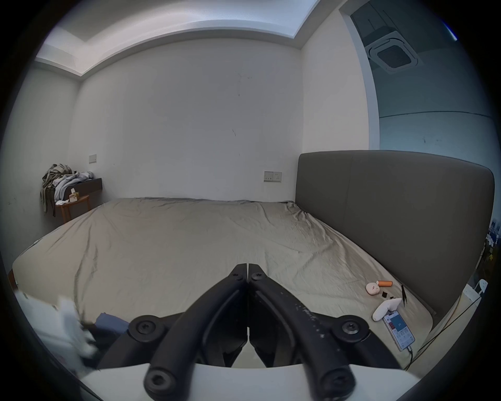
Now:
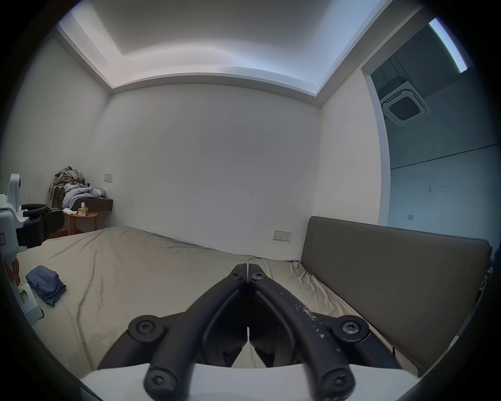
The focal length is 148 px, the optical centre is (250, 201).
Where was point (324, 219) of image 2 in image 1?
[313, 153]
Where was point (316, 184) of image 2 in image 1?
[302, 122]
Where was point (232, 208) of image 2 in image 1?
[218, 155]
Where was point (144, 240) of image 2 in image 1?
[137, 205]
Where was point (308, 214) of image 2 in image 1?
[297, 152]
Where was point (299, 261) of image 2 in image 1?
[293, 202]
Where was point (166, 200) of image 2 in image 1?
[151, 161]
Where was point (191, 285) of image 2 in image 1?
[182, 232]
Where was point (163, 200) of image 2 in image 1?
[148, 162]
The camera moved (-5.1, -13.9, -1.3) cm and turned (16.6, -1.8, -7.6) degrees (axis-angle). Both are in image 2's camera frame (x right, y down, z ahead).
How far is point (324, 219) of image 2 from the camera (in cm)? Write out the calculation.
Match in image 1: (313, 153)
Lens distortion: too large to triangulate
Estimated depth ~ 114.9 cm
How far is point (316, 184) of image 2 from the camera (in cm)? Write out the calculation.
Match in image 1: (302, 122)
Lens distortion: too large to triangulate
Estimated depth ~ 147.7 cm
